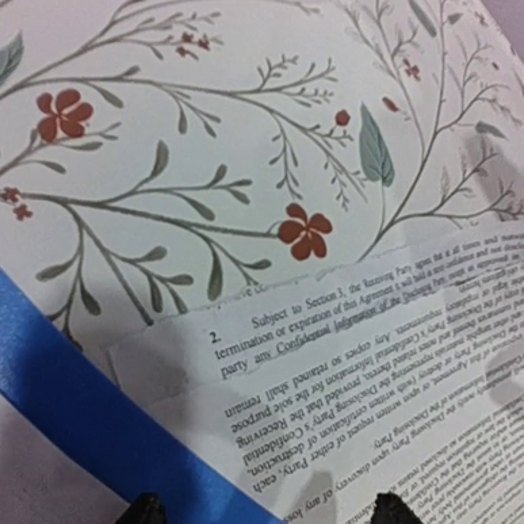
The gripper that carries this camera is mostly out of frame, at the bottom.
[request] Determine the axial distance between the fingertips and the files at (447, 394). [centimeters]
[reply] Estimated 6.0 cm.
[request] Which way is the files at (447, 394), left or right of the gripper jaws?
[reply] Hmm, right.
